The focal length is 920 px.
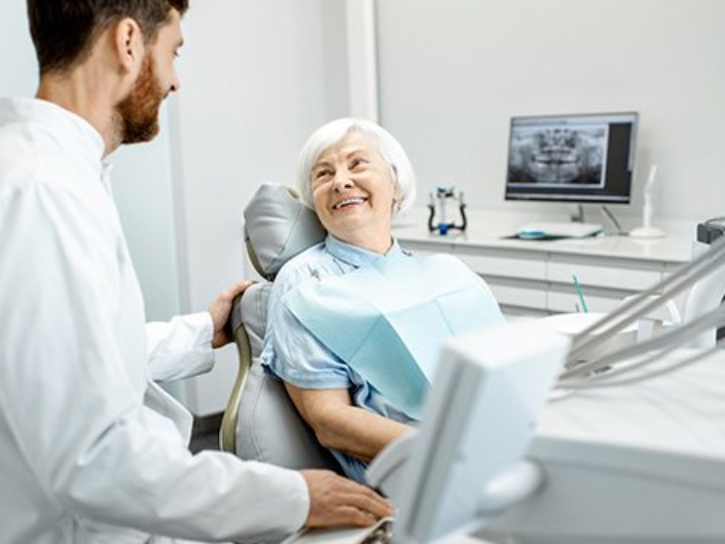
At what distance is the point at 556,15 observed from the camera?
13.6 ft

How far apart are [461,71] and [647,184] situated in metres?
1.18

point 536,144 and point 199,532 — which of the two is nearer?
point 199,532

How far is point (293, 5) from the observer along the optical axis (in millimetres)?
4484

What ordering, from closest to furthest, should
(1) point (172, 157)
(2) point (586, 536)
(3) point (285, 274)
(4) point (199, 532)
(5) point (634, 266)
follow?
(2) point (586, 536) → (4) point (199, 532) → (3) point (285, 274) → (5) point (634, 266) → (1) point (172, 157)

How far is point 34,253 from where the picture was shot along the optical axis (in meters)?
1.12

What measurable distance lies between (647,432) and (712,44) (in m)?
3.40

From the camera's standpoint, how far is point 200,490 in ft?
3.81

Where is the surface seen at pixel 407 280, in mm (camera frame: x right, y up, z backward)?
(97, -19, -1995)

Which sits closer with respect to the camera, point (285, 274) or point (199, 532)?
point (199, 532)

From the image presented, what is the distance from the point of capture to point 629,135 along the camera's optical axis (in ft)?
12.6

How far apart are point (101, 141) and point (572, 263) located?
2.58 metres

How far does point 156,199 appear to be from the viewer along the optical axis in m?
4.09

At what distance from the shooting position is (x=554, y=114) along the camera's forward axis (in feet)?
13.8

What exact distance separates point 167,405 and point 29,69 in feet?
8.53

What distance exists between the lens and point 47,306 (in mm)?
1107

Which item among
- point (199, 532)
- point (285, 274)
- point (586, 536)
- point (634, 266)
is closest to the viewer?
point (586, 536)

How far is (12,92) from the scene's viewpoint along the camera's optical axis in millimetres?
3647

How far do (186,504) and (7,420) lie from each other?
254mm

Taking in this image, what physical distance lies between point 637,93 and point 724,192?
559 mm

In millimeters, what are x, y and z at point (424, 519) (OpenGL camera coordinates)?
(43, -170, -631)

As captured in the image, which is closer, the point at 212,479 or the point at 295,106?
the point at 212,479

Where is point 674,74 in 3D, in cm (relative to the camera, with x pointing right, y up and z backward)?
(129, 82, -382)
